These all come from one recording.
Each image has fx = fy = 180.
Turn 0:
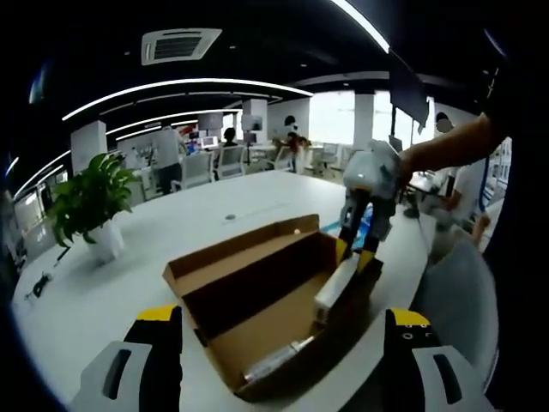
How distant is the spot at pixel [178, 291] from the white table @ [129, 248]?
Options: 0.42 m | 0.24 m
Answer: 0.42 m
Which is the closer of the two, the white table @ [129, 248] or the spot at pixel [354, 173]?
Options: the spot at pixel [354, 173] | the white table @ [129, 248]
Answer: the spot at pixel [354, 173]
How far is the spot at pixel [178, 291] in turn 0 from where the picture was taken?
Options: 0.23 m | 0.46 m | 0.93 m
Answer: 0.23 m
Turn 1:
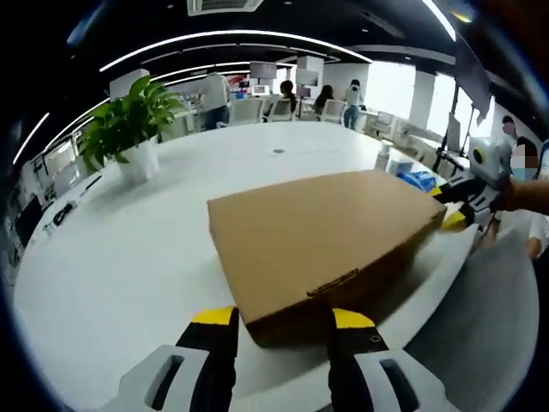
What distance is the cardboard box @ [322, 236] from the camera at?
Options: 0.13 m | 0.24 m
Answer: 0.13 m
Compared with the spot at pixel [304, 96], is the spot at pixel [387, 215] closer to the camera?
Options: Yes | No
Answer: Yes
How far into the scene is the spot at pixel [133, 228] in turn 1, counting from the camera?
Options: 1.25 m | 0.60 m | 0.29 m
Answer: 0.29 m
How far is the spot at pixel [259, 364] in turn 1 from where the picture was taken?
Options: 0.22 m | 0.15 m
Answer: 0.15 m
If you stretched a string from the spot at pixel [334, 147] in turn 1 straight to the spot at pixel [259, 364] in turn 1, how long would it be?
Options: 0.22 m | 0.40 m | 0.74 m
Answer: 0.74 m
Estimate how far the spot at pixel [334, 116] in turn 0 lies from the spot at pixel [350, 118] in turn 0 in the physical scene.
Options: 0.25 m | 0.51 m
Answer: 0.51 m
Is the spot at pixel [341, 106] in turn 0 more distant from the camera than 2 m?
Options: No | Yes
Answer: Yes
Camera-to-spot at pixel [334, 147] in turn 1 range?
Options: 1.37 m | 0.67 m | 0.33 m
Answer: 0.67 m
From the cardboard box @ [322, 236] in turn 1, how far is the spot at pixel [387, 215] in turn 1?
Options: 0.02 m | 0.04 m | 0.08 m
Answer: 0.08 m
